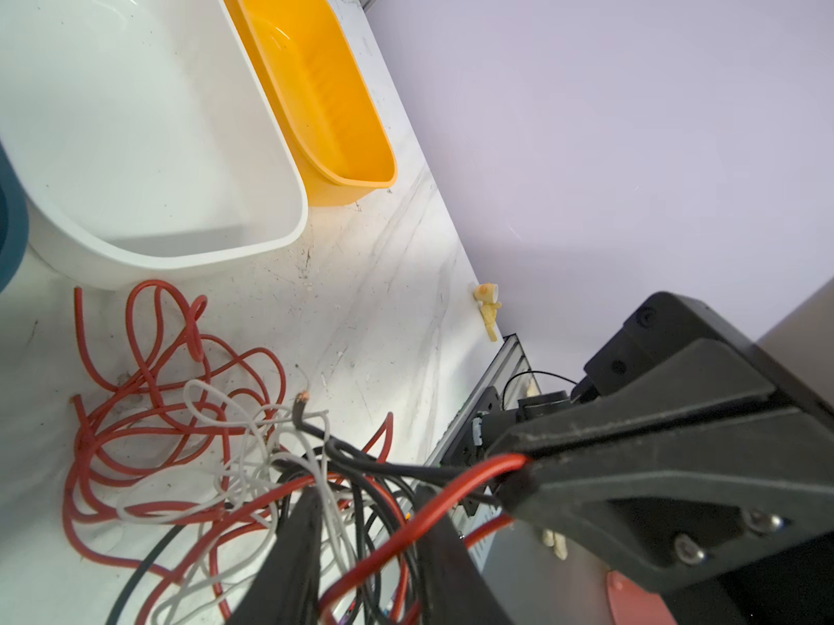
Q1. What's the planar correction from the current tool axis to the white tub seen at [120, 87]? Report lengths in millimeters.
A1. 176 mm to the left, 106 mm up

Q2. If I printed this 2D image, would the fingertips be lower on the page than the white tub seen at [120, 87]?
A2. yes

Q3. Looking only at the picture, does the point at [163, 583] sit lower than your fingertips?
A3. yes

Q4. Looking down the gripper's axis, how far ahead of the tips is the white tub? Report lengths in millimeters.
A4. 229 mm

